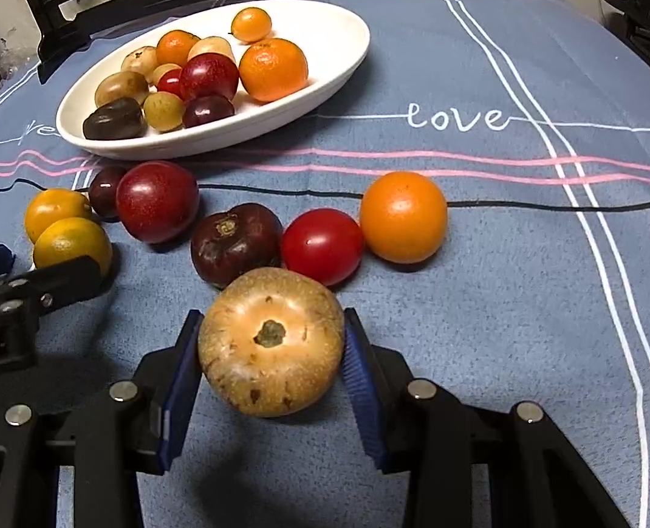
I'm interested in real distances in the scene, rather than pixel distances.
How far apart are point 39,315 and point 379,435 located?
119mm

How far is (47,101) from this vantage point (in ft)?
0.988

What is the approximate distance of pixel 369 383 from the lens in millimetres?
86

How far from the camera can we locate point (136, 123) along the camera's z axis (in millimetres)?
214

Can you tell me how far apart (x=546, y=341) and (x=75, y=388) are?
19.8cm

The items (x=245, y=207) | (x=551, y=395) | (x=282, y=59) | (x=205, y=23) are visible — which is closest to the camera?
(x=551, y=395)

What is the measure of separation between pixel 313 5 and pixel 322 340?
31.7 centimetres

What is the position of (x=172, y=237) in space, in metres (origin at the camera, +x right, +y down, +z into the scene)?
(-0.074, -0.012, 0.170)

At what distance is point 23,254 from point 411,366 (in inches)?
9.12

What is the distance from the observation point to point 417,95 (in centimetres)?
22.5

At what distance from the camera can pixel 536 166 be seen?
0.177 metres

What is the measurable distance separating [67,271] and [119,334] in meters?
0.039

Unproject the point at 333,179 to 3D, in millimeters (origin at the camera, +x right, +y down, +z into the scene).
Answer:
(5, -43, 190)

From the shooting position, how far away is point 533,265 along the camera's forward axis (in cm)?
14.8

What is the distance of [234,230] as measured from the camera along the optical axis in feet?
0.503

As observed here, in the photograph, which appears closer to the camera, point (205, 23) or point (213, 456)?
point (213, 456)

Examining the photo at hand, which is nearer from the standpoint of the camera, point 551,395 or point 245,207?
point 551,395

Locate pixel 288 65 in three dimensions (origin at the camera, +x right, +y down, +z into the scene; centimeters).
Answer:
(-2.0, -12.2, 20.6)

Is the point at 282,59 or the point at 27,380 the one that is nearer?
the point at 27,380

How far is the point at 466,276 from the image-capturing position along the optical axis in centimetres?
15.1

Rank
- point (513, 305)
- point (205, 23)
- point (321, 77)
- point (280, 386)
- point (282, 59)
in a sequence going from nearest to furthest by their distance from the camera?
1. point (280, 386)
2. point (513, 305)
3. point (282, 59)
4. point (321, 77)
5. point (205, 23)

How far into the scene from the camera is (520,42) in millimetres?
257

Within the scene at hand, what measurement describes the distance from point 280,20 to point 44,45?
38.4 centimetres
